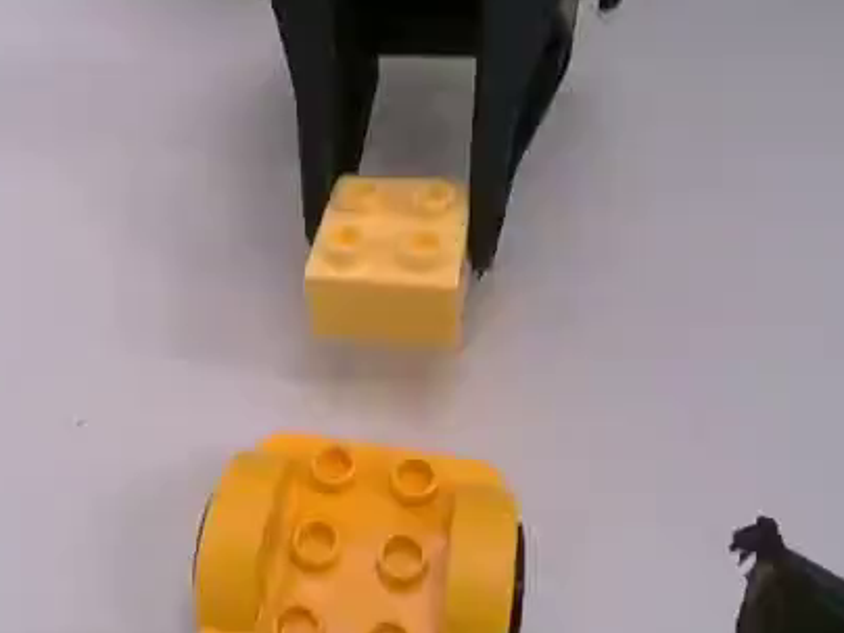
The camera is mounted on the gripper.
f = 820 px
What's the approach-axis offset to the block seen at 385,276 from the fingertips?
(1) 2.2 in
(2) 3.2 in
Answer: 2
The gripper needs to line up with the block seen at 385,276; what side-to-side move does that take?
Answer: right: 0.3 in
